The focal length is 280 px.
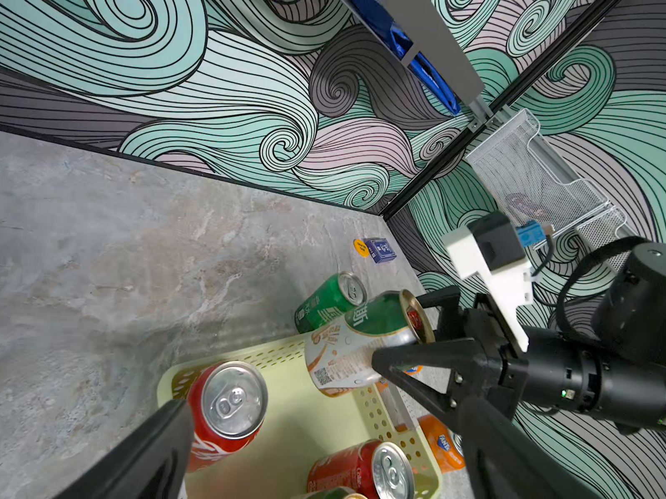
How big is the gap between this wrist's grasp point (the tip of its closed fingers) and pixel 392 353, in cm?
14.6

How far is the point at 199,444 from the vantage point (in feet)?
0.66

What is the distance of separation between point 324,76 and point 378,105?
154 mm

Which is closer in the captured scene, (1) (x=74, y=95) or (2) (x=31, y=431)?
(2) (x=31, y=431)

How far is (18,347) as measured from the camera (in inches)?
9.41

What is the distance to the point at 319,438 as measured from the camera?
0.36 m

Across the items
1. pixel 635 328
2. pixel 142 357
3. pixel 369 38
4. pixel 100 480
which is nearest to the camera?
pixel 100 480

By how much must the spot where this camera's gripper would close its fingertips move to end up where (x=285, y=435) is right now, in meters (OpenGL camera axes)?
(-0.055, -0.161, -0.242)

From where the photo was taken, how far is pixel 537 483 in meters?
0.06

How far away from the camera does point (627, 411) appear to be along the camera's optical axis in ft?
0.67

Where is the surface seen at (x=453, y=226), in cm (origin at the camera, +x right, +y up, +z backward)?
(35.6, 6.1, -83.9)

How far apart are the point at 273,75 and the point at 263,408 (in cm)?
46.7

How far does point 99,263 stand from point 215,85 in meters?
0.30

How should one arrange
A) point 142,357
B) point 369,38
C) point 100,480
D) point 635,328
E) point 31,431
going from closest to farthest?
1. point 100,480
2. point 635,328
3. point 31,431
4. point 142,357
5. point 369,38

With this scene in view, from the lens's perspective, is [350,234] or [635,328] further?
[350,234]

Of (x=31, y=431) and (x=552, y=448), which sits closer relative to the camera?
(x=31, y=431)

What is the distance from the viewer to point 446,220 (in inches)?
33.63

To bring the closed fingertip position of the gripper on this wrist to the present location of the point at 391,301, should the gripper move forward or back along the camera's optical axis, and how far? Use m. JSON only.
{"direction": "forward", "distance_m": 0.157}

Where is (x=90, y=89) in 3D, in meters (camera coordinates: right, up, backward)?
(-0.329, 0.204, -0.373)

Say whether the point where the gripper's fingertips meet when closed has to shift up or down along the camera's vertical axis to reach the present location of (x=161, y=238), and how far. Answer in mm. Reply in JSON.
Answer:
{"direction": "up", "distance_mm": 67}

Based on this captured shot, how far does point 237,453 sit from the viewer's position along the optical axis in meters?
0.29

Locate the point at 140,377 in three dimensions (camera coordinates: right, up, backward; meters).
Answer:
(-0.200, -0.125, -0.282)

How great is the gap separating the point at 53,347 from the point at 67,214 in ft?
0.51

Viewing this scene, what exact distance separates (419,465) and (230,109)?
0.58 m

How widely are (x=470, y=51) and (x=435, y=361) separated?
2.100 feet

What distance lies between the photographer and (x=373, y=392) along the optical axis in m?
0.41

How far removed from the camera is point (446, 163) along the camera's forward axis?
0.84 metres
